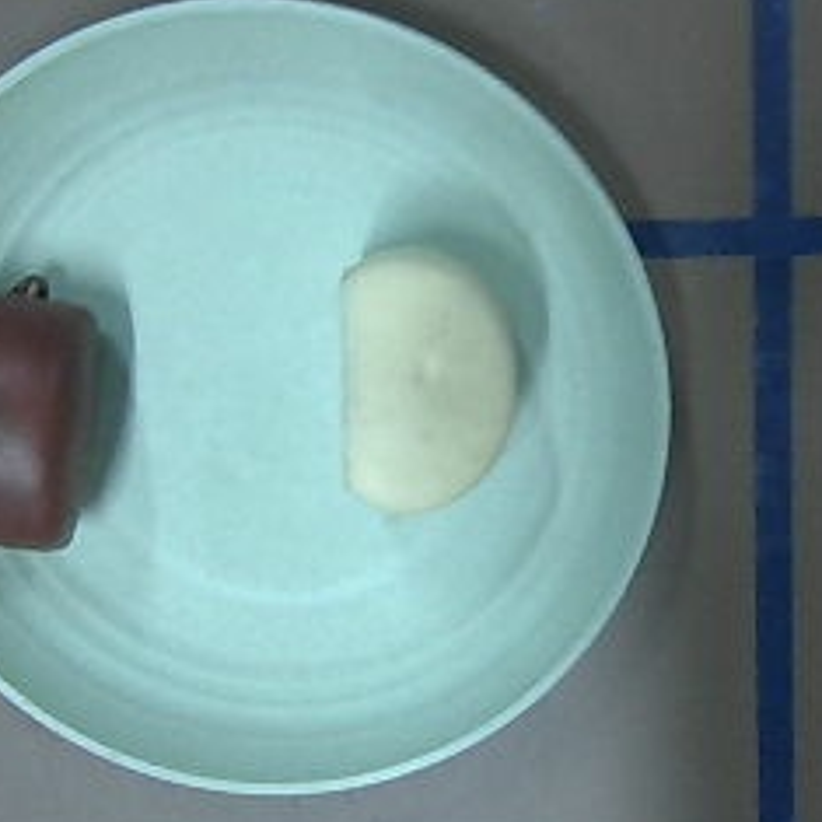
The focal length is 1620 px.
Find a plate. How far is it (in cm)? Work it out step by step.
Position in the image: (257, 753)
Opposite edges: (232, 793), (293, 1)
Apparent size = √((293 - 232)² + (793 - 1)²) = 794 px
True size ≈ 20.0 cm
Depth = focal length × true size / apparent size = 1620 × 20.0 / 794 = 40.8 cm
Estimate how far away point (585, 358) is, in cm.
41.8
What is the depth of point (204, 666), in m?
0.43
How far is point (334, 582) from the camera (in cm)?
43.3
